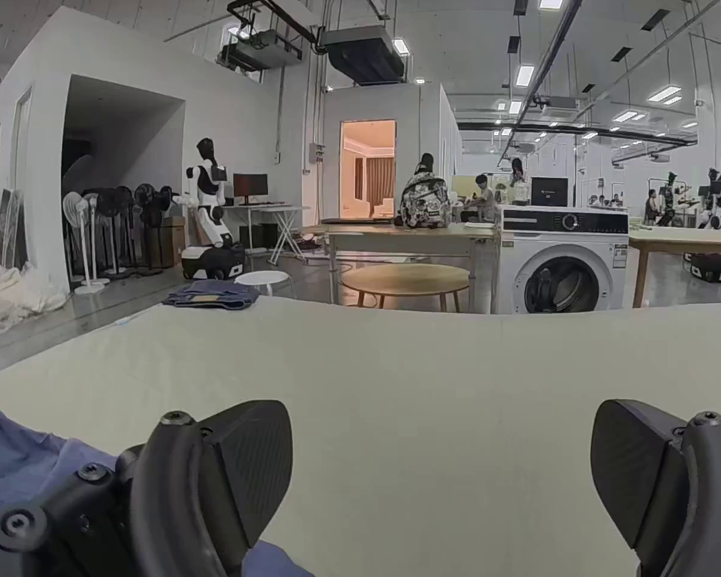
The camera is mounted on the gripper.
### More than 0.2 m between the camera and point (x=690, y=375)?
yes

### From the camera, how far is point (x=257, y=261)? Tell me briefly.
Roughly 4.8 m.

### What depth does the camera see point (x=264, y=366) at? Tell me briefly.
Depth: 0.7 m.

### Could you work out the distance between point (x=202, y=85) and point (x=313, y=199)? Answer in a sentence.
I'd say 2.9 m.

### the depth at point (x=242, y=372)? Answer in a sentence.
Point (x=242, y=372) sits about 0.6 m away.

### If you stretched a string from point (x=574, y=242) straight to point (x=242, y=372), how long would it be? Answer in a sentence.
I'd say 1.3 m.

### At what distance from the camera does point (x=202, y=85) appear? Answer in a sentence.
It's 4.4 m away.

